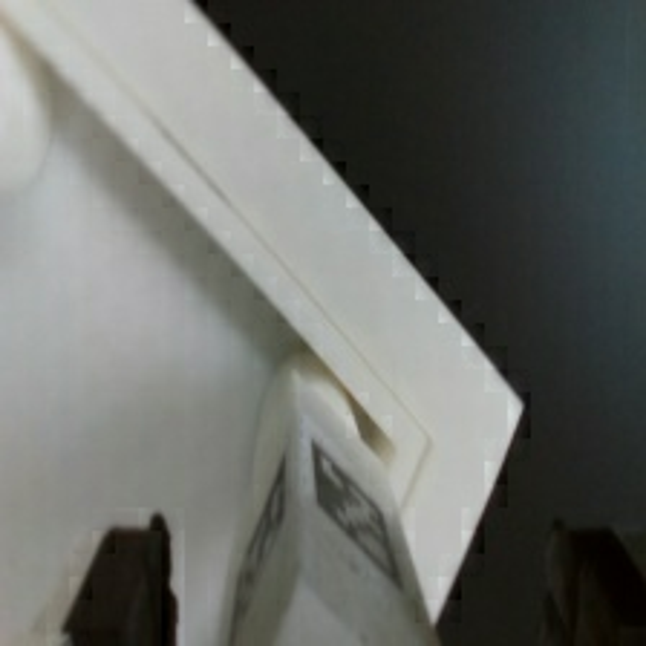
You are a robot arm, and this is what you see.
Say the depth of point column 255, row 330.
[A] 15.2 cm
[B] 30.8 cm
A

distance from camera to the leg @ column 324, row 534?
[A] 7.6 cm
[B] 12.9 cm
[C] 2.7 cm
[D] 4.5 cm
A

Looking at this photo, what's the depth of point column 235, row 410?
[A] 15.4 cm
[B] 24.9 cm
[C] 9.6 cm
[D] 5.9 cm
A

